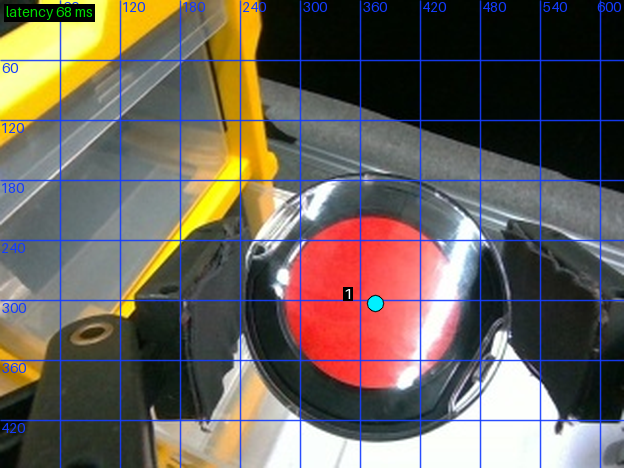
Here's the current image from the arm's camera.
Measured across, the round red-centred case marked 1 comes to 2.0 in.
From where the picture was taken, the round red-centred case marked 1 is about 3.3 in away.
